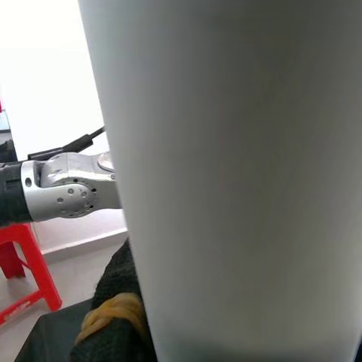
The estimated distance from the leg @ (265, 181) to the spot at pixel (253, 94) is 13 mm.
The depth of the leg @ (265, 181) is 47 mm.
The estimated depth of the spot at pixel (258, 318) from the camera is 58 mm.
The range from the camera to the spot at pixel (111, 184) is 278 mm.
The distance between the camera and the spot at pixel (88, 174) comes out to 277 mm.
